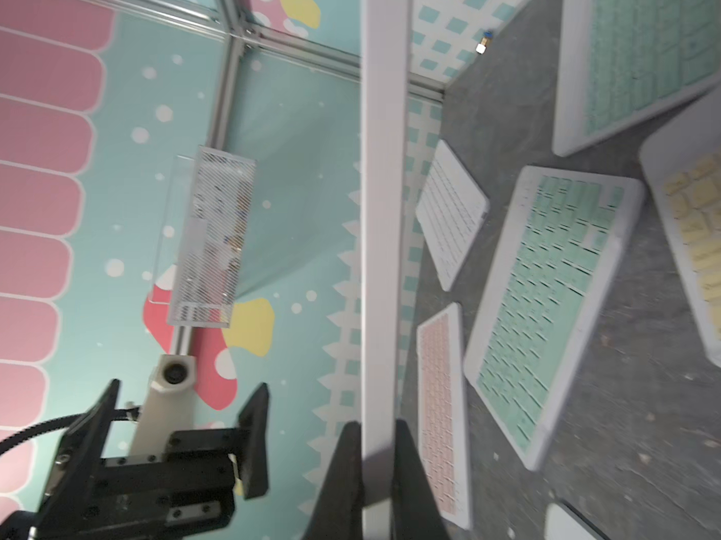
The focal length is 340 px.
Taking depth into account, the point at <458, 196> and the point at <560, 6> are ten inches apart.
In camera coordinates, the point at <560, 6> has a depth of fourteen inches.
The depth of the point at <119, 120> is twenty-five inches.
